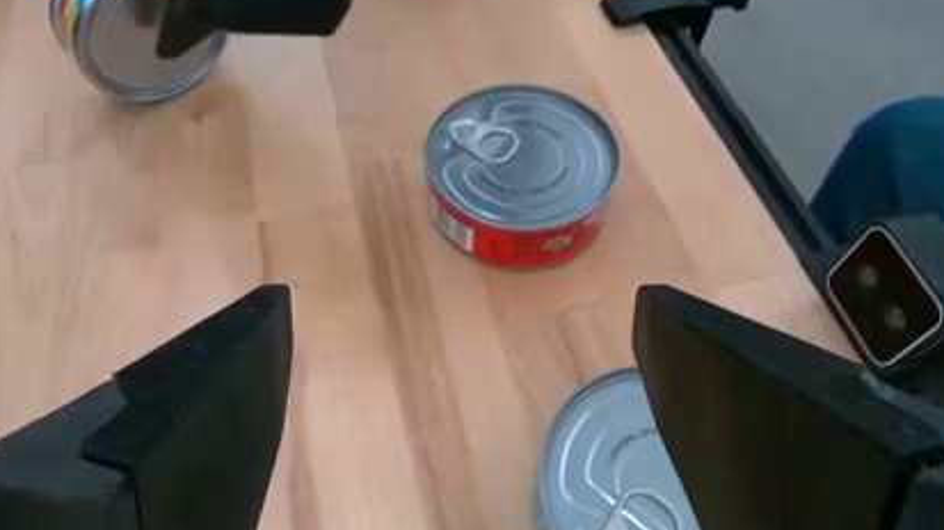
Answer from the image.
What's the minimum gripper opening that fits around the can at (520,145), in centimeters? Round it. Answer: Around 8 cm across.
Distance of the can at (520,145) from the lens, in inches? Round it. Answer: Around 13 in.
